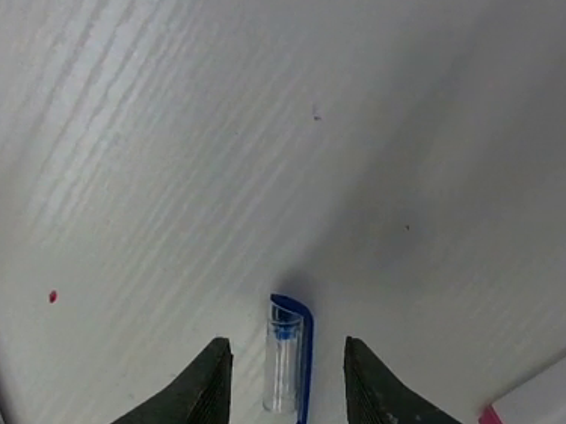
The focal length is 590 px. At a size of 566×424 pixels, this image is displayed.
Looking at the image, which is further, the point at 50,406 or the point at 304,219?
the point at 50,406

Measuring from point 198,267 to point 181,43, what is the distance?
0.06 meters

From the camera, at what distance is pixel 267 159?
0.16m

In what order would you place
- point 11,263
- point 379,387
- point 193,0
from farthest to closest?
1. point 11,263
2. point 193,0
3. point 379,387

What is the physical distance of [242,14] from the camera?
14.7 centimetres

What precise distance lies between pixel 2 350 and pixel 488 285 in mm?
145

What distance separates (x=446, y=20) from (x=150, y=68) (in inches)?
2.87

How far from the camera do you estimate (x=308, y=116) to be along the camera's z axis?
0.15 metres

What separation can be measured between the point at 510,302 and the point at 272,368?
0.234 feet

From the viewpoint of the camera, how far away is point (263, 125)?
0.504 ft

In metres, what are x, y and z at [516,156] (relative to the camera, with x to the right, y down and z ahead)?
(0.060, -0.014, 0.152)

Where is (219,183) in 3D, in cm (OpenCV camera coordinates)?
(-1.7, -0.7, 15.8)

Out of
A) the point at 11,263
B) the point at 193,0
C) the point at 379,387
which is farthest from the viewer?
the point at 11,263

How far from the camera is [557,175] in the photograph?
153 mm

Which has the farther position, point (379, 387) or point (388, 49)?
point (388, 49)

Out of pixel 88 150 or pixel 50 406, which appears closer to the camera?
pixel 88 150

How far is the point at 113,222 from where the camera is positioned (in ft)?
0.54

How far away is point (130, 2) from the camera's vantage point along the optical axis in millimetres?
148

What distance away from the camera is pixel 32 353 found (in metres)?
0.18

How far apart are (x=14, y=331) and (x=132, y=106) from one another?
7.8cm

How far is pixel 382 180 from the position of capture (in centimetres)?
15.6

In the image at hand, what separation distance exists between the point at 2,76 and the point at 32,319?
6.9 centimetres

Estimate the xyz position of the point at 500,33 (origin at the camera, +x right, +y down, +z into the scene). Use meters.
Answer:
(0.052, -0.042, 0.145)
